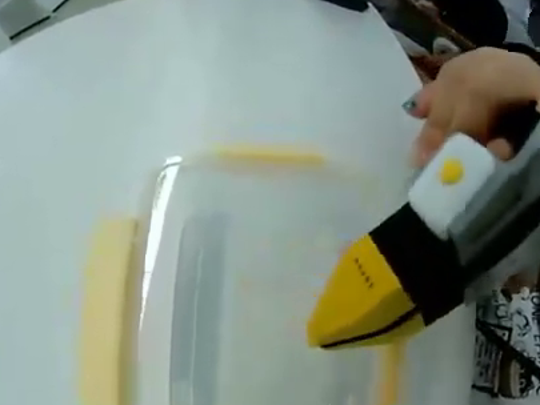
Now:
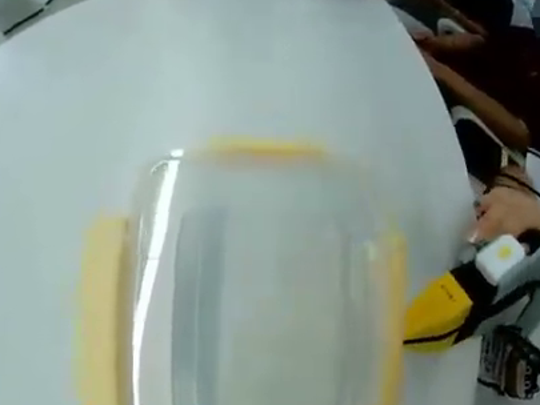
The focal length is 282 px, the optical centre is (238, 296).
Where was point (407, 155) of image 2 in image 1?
[393, 162]
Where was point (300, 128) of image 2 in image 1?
[295, 140]
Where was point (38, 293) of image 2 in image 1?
[43, 289]
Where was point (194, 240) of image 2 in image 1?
[197, 238]
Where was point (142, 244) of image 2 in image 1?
[147, 242]
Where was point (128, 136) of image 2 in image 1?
[137, 146]
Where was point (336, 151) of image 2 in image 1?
[328, 159]
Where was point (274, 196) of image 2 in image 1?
[271, 199]
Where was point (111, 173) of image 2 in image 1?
[120, 179]
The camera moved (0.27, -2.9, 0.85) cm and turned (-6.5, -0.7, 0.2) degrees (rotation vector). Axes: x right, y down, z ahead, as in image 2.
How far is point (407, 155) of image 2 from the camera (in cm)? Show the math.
In image 1: (393, 162)
Lens distortion: too large to triangulate
Estimated depth ≈ 19.7 cm
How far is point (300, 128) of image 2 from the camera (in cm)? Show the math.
In image 1: (295, 140)
Lens distortion: too large to triangulate
Estimated depth ≈ 20.4 cm
